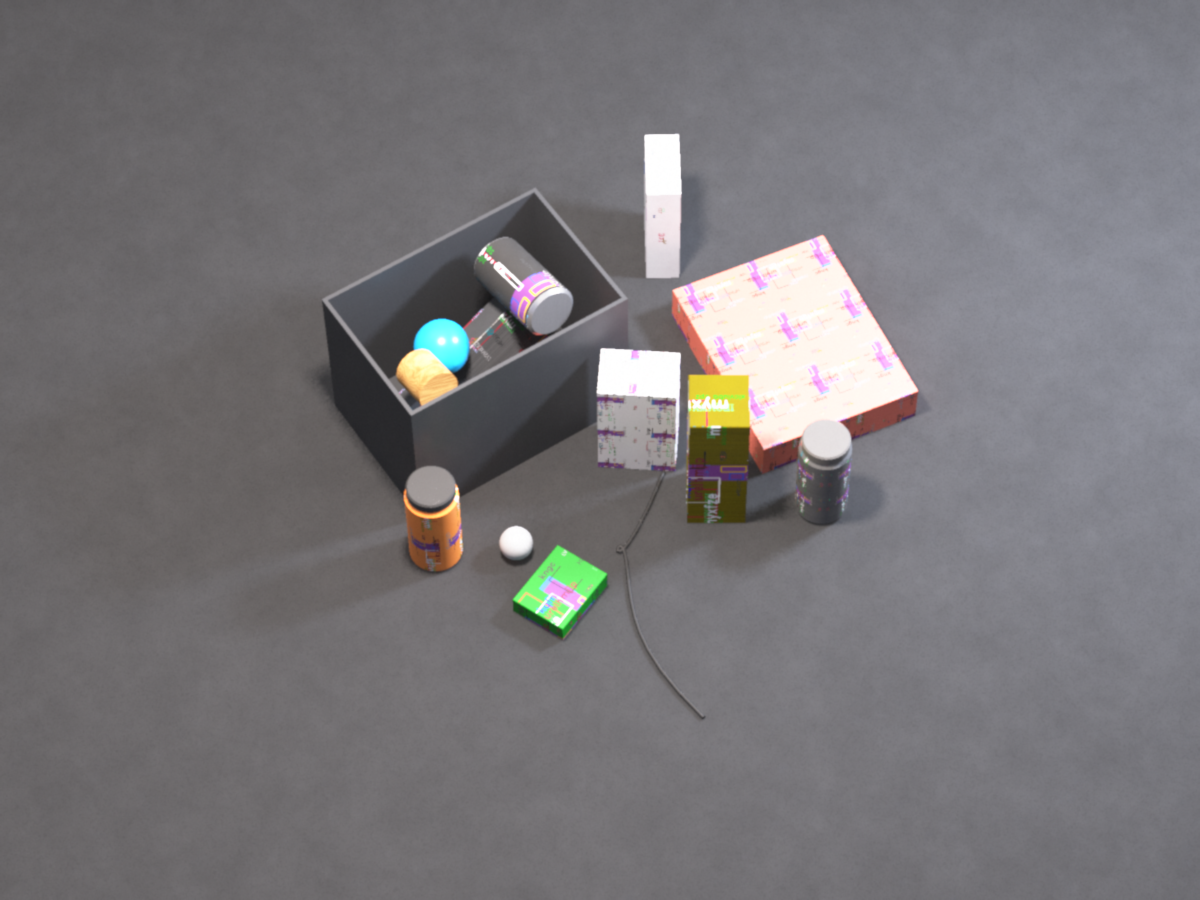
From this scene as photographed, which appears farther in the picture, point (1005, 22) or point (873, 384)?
point (1005, 22)

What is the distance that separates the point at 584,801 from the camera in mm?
3944

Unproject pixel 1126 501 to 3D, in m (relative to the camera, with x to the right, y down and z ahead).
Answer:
(0.635, 0.062, 4.166)

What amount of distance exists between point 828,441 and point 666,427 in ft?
0.66

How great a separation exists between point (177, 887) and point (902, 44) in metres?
1.51

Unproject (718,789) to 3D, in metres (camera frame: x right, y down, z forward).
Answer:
(0.136, 0.388, 3.952)

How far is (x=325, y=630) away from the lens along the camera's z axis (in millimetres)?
4073

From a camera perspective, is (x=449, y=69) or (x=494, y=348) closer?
(x=494, y=348)

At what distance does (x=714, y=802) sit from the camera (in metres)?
3.94

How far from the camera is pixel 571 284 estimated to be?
4.20 meters

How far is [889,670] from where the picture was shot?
4.04 metres

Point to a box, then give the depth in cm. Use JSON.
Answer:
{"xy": [795, 348], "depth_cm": 422.9}

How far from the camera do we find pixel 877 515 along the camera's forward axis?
4.16m

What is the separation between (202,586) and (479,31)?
91.8 cm

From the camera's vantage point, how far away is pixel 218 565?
4.12m

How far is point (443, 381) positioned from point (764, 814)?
627 millimetres

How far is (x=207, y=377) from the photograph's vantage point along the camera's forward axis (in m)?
4.28
